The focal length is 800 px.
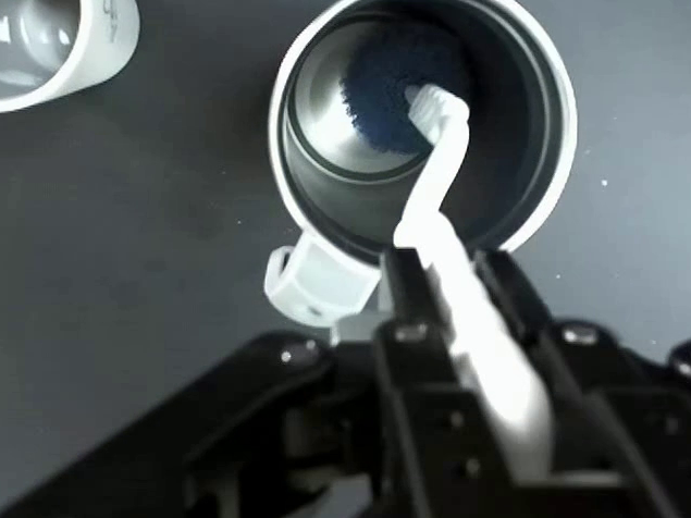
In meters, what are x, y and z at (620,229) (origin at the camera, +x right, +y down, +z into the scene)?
(0.156, -0.018, 0.464)

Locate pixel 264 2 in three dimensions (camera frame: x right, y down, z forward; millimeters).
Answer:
(-44, -139, 424)

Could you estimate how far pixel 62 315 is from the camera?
466 millimetres

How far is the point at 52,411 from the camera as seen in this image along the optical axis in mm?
481

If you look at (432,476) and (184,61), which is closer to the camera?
(432,476)

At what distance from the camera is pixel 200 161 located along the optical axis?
17.53 inches

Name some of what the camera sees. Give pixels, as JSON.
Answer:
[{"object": "dark blue bristly mass", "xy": [397, 74]}, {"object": "pale handle", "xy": [319, 286]}]

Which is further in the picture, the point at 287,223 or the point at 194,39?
the point at 287,223

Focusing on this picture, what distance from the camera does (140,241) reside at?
0.46 meters

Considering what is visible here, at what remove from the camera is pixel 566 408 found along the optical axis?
116 millimetres

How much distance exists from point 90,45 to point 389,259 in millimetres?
211

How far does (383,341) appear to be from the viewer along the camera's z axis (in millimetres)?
128

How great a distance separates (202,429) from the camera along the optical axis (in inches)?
4.05

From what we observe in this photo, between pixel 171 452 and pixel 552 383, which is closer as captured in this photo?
pixel 171 452

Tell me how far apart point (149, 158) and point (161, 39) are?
0.217 feet

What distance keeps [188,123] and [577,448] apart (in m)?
0.36

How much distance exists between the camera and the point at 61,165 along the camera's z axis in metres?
0.44

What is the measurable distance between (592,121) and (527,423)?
361 mm
